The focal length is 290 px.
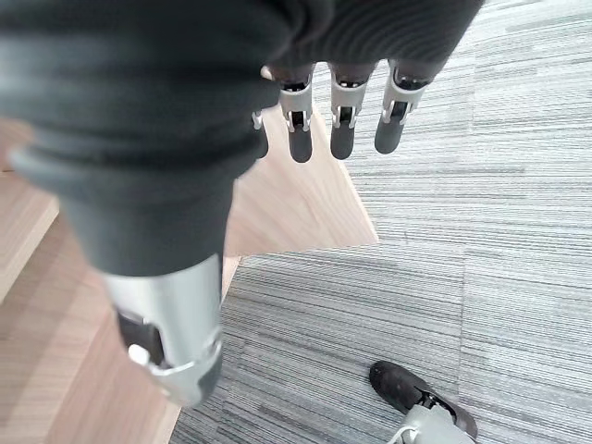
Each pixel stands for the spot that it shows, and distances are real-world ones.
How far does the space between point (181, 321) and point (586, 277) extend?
0.708 meters

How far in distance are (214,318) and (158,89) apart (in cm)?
5.5

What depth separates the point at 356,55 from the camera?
3.07 inches

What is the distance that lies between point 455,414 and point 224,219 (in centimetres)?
57.9

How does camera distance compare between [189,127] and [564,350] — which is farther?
[564,350]

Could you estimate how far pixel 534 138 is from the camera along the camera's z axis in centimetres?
65.0

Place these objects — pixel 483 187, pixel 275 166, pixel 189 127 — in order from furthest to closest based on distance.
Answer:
pixel 483 187 → pixel 275 166 → pixel 189 127

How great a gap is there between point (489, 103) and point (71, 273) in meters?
1.015

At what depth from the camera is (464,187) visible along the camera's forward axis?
0.670 meters

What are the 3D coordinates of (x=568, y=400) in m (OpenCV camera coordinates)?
(0.445, 0.256, 0.445)

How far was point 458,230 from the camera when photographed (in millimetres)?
632

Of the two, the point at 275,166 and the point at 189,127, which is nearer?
the point at 189,127

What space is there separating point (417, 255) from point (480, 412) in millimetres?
297

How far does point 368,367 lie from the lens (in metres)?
0.571

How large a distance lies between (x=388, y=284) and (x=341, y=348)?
16.9 cm

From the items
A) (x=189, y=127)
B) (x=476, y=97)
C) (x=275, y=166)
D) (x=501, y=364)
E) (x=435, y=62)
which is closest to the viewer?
(x=189, y=127)

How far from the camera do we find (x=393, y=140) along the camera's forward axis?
17.2cm

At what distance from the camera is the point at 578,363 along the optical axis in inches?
18.12

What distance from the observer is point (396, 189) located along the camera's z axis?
74.4 cm

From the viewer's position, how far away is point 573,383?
0.451m

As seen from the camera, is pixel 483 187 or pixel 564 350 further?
pixel 483 187

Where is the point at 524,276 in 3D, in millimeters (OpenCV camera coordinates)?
(450, 74, 545)

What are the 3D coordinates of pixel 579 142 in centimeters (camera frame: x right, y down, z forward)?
(62.4, -19.6, 60.6)
